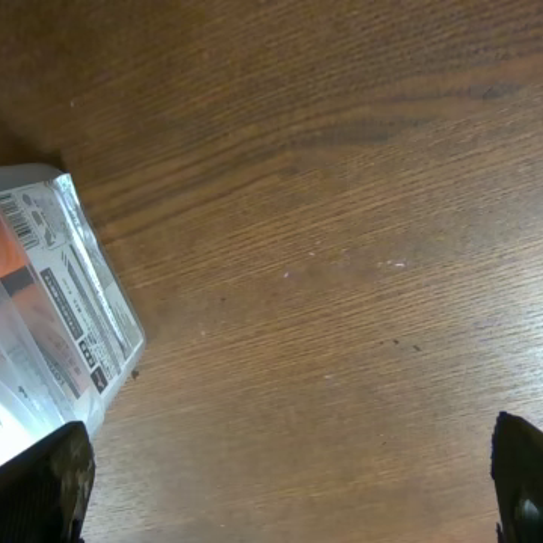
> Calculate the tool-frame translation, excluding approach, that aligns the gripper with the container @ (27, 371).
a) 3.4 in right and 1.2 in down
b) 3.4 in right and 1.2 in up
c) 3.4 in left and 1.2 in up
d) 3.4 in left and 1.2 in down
d
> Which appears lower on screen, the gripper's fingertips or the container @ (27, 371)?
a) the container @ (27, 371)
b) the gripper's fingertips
b
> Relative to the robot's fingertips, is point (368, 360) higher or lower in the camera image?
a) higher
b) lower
a
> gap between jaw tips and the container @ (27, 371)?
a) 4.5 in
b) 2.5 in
a
